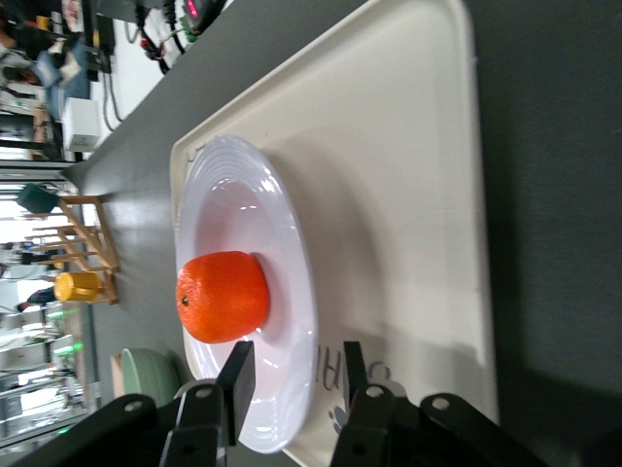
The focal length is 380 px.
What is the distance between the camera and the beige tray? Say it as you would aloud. Eight inches.
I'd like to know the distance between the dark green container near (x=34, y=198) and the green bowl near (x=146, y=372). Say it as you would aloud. Twenty-eight inches.
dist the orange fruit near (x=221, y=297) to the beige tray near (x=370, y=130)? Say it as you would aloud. Six inches.
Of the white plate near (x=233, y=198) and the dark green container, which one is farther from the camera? The dark green container.
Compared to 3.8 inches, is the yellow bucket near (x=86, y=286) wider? No.
